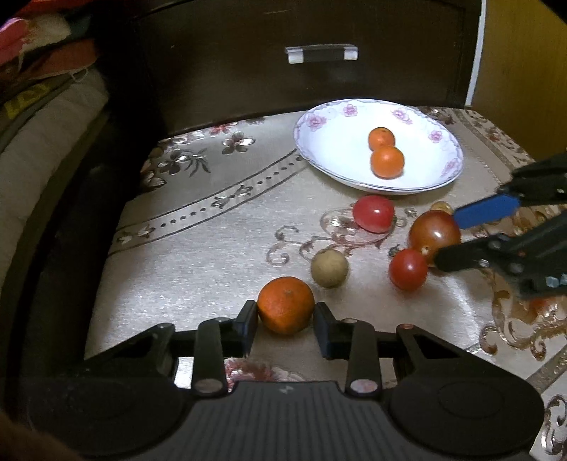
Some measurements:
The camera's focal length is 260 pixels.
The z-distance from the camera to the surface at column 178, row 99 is 0.292 m.
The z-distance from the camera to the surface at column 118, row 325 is 0.170 m.
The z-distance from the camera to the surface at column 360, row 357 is 0.076 m.
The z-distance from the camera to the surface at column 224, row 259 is 0.204 m.
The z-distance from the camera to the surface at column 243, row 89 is 0.302 m.
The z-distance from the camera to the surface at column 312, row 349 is 0.156 m.
